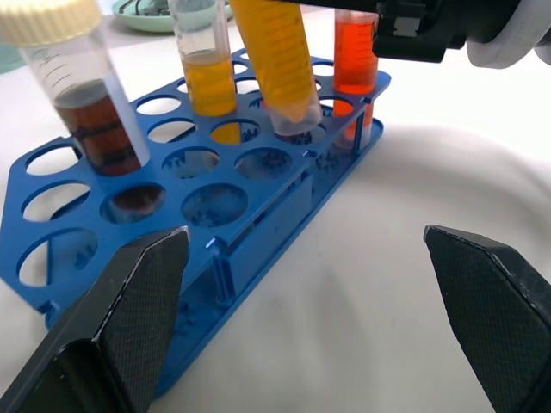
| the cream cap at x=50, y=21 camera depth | 11.3cm |
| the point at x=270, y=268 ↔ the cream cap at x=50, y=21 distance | 13.4cm |
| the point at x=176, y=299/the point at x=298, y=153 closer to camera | The point at x=176, y=299 |
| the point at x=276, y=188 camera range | 15.2cm |
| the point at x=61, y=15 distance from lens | 11.4cm |
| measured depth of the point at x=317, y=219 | 20.0cm |
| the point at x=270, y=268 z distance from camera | 17.5cm |
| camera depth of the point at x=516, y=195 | 20.8cm |
